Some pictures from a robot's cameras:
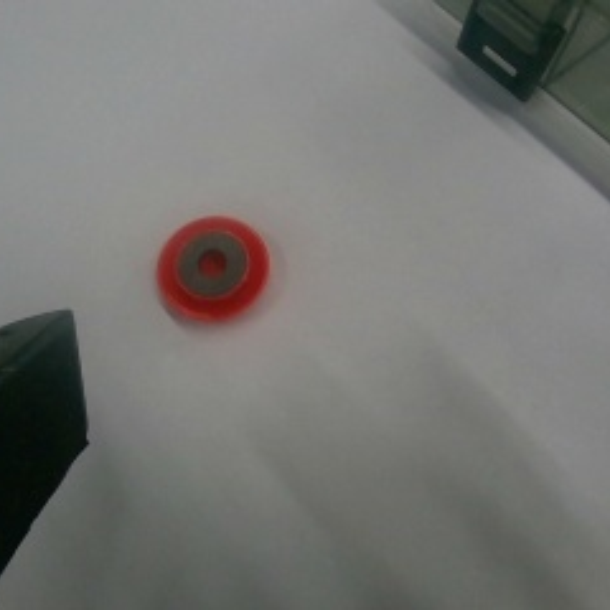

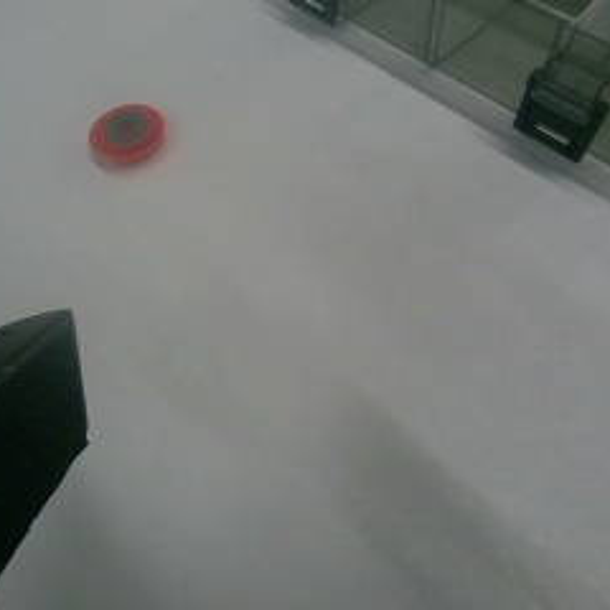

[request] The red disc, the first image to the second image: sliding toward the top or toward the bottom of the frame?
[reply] toward the top
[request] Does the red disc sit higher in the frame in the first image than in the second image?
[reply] no
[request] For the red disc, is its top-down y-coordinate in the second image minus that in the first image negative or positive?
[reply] negative
